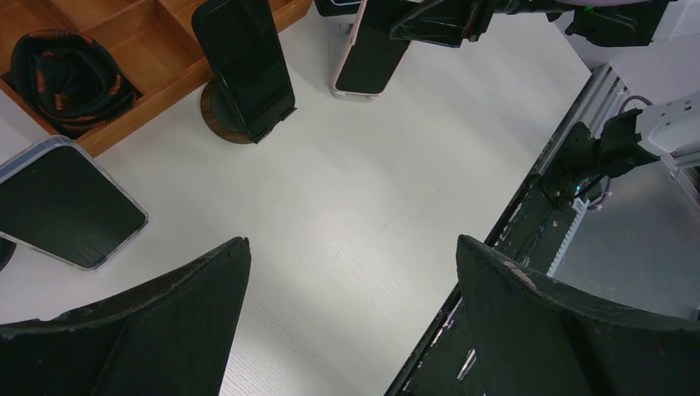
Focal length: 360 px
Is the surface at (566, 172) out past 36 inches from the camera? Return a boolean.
false

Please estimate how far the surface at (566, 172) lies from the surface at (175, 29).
about 26.0 inches

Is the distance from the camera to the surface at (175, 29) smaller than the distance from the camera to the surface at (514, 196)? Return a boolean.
true

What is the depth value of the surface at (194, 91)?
about 16.9 inches

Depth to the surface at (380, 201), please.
about 19.8 inches

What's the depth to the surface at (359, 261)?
about 18.7 inches

